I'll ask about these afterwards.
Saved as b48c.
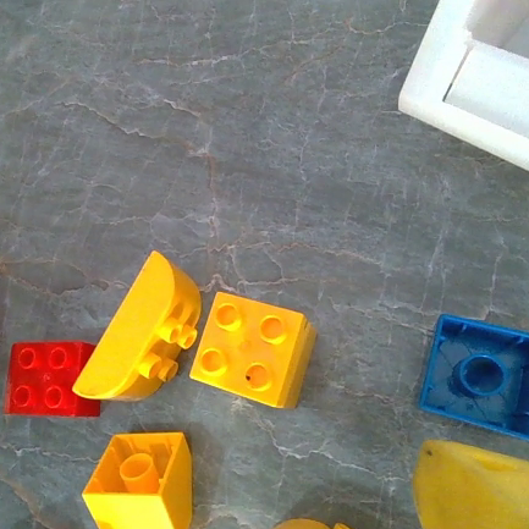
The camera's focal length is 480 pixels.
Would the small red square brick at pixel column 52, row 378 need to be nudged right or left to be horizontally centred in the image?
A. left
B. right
B
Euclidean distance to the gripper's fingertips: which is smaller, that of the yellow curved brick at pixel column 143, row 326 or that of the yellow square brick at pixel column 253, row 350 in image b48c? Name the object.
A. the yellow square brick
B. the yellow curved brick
A
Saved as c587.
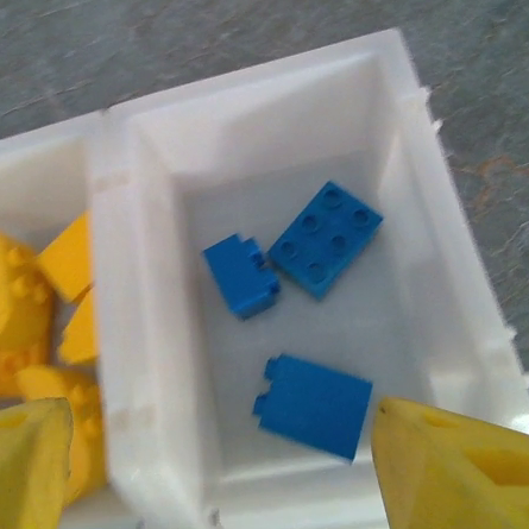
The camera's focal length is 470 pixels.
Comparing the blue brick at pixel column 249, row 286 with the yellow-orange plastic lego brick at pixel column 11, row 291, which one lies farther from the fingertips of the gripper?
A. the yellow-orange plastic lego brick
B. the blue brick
A
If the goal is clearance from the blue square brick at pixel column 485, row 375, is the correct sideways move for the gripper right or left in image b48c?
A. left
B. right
A
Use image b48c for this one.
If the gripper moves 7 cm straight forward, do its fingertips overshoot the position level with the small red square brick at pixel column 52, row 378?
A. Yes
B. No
B
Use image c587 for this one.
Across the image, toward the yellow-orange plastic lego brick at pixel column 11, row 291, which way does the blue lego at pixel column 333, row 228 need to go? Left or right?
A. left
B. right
A
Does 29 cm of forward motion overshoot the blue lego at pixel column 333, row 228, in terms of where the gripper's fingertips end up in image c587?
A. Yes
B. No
A
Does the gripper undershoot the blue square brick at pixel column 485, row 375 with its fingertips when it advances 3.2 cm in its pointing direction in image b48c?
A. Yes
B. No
A
